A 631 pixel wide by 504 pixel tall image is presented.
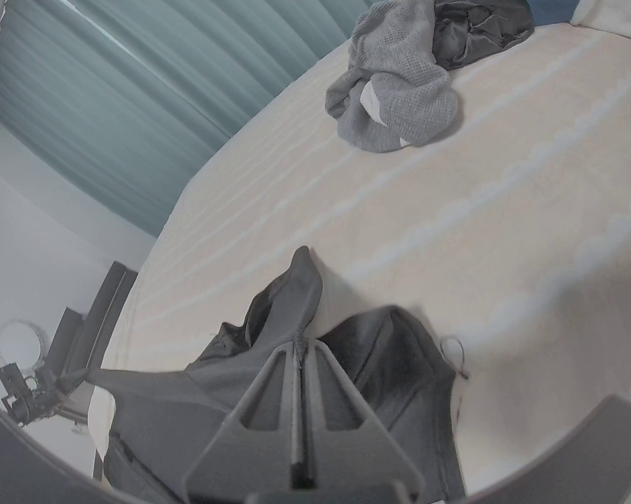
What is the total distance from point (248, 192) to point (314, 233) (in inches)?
10.06

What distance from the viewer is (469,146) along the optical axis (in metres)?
0.16

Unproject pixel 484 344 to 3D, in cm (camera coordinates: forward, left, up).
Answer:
(10.3, -9.2, -5.2)

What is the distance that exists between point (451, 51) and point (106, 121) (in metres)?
2.14

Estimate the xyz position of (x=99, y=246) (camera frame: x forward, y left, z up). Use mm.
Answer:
(1587, 2061, -1)

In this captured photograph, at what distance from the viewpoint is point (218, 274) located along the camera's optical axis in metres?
0.34

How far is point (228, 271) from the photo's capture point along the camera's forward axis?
0.32 meters

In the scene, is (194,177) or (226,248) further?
(194,177)

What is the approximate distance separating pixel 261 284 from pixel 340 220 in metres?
0.11

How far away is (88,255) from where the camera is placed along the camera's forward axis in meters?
1.50

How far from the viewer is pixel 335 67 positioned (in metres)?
0.56

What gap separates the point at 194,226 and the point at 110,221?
2.03 meters

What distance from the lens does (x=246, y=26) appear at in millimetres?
820

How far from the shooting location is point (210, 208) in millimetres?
574

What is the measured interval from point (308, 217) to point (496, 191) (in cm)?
18.6

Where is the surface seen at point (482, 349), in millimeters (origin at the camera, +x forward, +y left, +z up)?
(103, -91, -54)

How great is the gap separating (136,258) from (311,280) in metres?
2.50

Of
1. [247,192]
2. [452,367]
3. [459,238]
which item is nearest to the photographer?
[452,367]

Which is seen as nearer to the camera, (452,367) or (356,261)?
(452,367)

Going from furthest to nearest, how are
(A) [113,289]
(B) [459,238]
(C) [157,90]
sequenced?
1. (A) [113,289]
2. (C) [157,90]
3. (B) [459,238]

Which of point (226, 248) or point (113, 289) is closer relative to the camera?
point (226, 248)

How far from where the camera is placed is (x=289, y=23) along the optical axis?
833mm

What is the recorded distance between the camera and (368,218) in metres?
0.20
